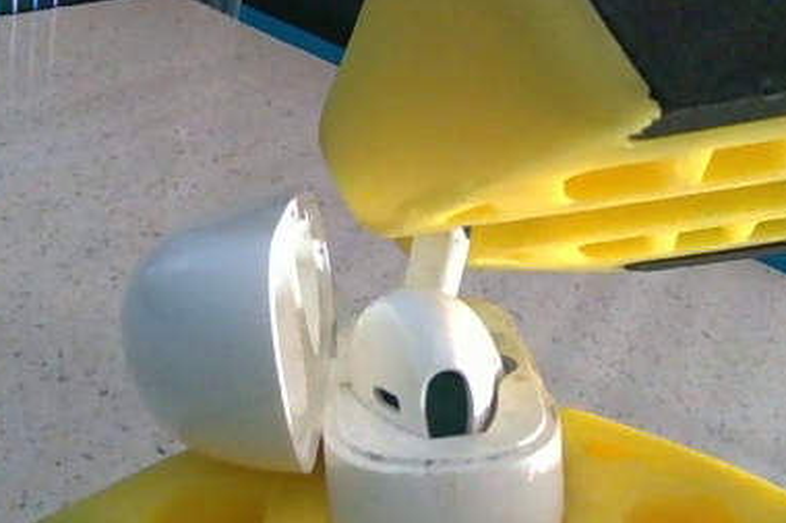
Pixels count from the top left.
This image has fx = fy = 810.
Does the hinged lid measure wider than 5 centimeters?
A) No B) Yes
A

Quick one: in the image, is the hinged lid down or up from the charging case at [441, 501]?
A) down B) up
B

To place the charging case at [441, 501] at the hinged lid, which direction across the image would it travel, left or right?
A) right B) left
B

